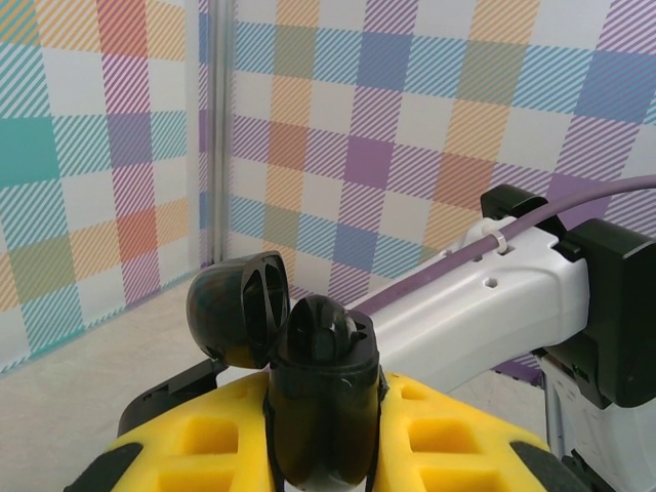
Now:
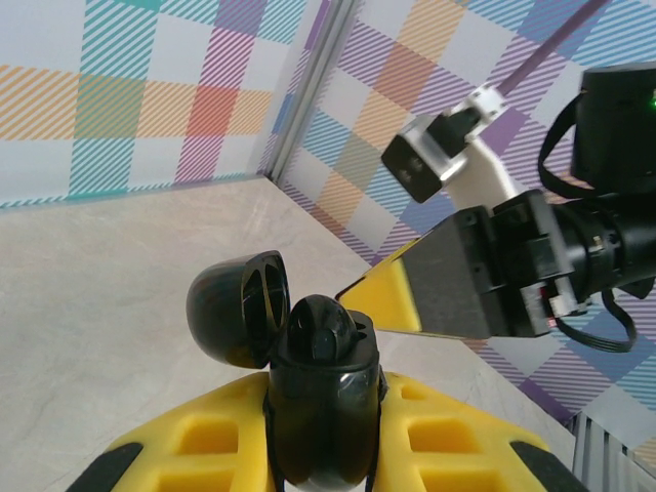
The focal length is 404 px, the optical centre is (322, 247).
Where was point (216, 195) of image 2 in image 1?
[167, 301]
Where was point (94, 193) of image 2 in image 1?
[55, 342]
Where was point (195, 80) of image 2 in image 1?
[112, 215]
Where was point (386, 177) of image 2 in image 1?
[309, 230]
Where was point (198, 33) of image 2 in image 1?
[100, 180]
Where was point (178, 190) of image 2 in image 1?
[132, 309]
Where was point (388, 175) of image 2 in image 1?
[310, 228]
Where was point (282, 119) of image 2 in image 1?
[205, 214]
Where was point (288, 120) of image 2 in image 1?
[210, 213]
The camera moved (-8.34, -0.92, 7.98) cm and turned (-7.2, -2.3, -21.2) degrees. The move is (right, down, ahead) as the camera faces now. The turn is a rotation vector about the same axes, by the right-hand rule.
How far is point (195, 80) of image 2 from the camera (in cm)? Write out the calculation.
In image 1: (112, 215)
Lens distortion: small
With the camera's turn undone = (112, 215) rotated by (7.2, 2.3, 21.2) degrees = (161, 93)
Shift in x = 161 − 195 = -34 px
Pixels from centre = 161 − 322 = -161 px
Depth = (focal length × move right − pixels from centre × move ahead) / shift = (404 × (-8.34) − (-161) × 7.98) / (-34) = (-3369.36 − (-1284.78)) / (-34) = -2084.58 / (-34) = 61.3 cm
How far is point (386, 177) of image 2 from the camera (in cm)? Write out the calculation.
In image 1: (309, 230)
Lens distortion: small
With the camera's turn undone = (309, 230) rotated by (7.2, 2.3, 21.2) degrees = (341, 179)
Shift in x = 341 − 386 = -45 px
Pixels from centre = 341 − 322 = 19 px
Depth = (focal length × move right − pixels from centre × move ahead) / shift = (404 × (-8.34) − 19 × 7.98) / (-45) = (-3369.36 − 151.62) / (-45) = -3520.98 / (-45) = 78.2 cm
